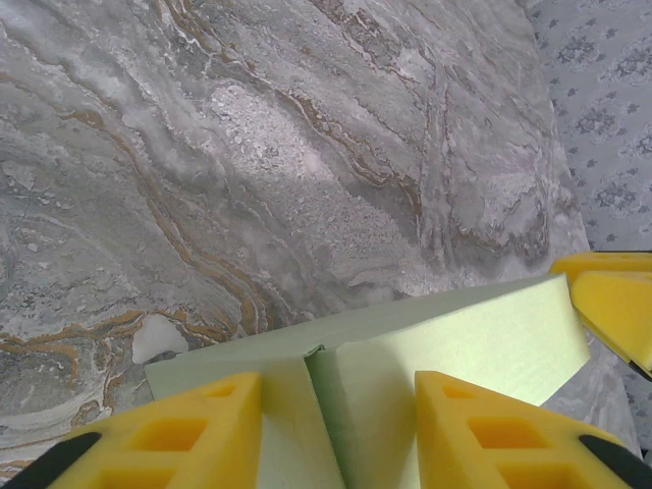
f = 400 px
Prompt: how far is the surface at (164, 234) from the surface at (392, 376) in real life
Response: ~11.8 centimeters

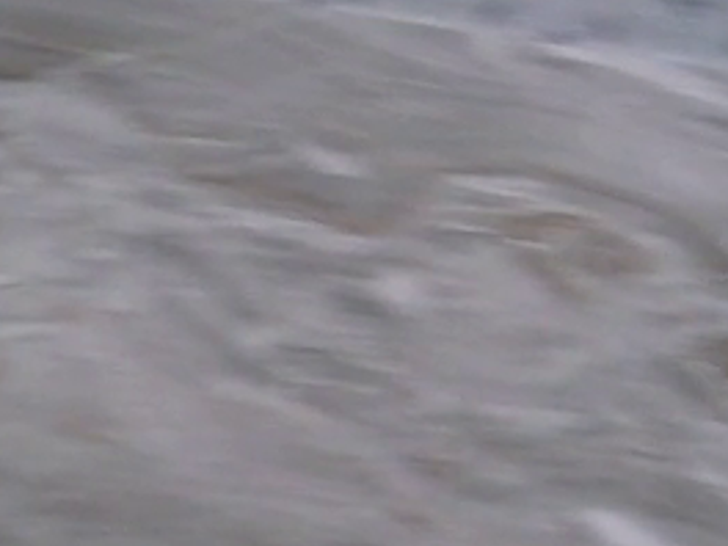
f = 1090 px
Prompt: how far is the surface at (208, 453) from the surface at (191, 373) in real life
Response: ~3.1 centimeters

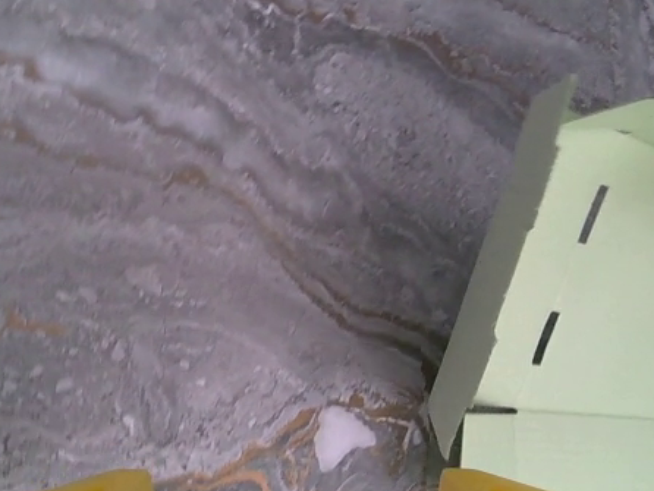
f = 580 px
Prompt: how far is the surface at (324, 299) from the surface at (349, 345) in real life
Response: ~1.7 centimeters

